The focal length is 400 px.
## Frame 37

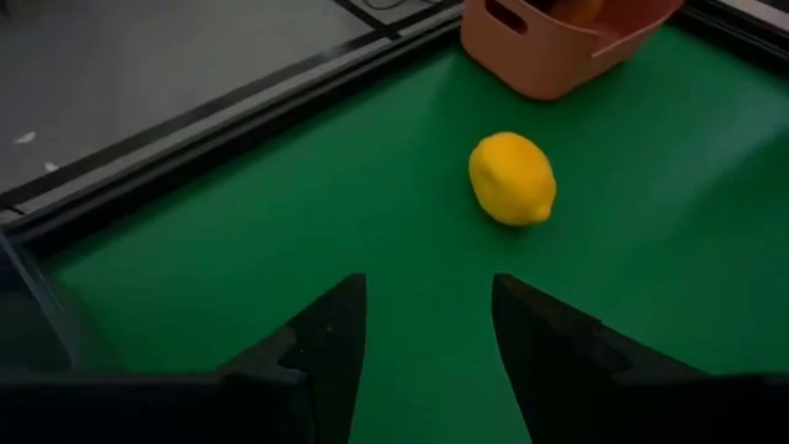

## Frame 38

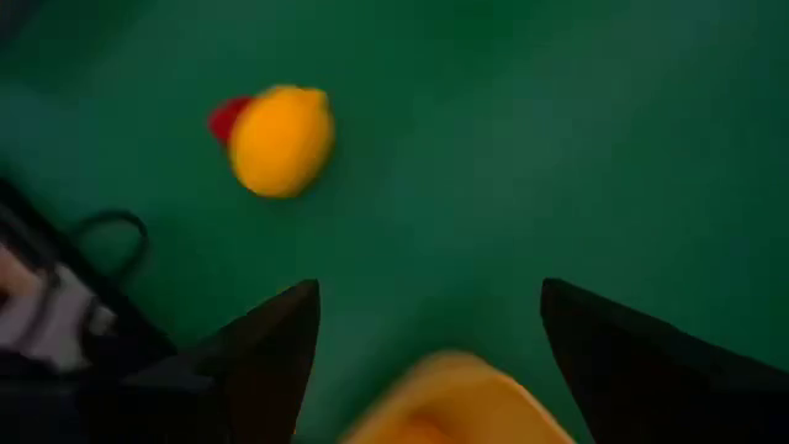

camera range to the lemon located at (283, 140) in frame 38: 22.6 cm
